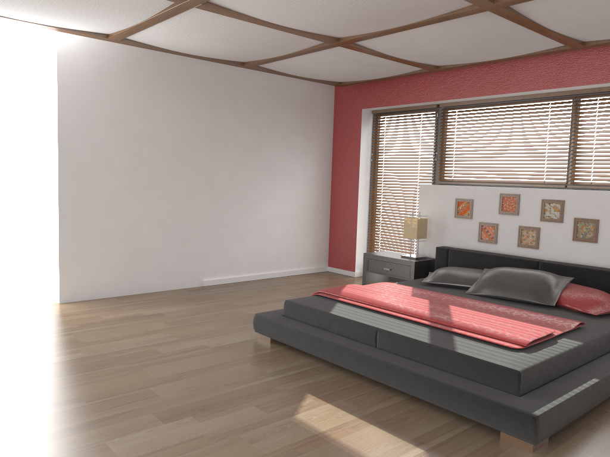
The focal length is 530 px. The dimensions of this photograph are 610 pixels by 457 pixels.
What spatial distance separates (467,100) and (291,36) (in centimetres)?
227

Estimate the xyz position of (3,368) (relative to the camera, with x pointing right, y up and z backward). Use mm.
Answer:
(-1843, -855, -3233)

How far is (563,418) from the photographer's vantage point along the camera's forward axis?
8.33ft

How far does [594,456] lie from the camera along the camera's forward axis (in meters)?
2.40

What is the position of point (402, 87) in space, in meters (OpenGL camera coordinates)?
(1.12, 1.61, -6.03)

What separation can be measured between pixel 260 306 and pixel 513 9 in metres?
3.21

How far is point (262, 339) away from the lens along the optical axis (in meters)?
3.96

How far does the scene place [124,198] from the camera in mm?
5163

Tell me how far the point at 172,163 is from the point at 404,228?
2.52 meters

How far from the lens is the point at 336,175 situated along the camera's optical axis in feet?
22.6

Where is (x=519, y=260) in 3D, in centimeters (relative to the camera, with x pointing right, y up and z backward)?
(193, -29, -476)

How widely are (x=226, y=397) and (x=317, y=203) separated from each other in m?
4.18

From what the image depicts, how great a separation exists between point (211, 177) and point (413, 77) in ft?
8.25

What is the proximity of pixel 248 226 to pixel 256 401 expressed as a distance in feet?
11.3

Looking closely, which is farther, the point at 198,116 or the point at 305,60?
the point at 198,116

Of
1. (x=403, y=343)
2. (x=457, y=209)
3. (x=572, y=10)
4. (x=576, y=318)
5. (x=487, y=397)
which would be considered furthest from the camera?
(x=457, y=209)

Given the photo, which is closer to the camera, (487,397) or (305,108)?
(487,397)

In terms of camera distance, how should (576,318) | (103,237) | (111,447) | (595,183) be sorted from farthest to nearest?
1. (103,237)
2. (595,183)
3. (576,318)
4. (111,447)

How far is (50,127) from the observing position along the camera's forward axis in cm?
486

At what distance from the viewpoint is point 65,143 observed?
4764 millimetres

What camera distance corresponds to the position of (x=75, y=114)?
4799 millimetres

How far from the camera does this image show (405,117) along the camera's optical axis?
631 cm

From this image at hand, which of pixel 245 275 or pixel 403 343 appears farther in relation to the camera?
pixel 245 275
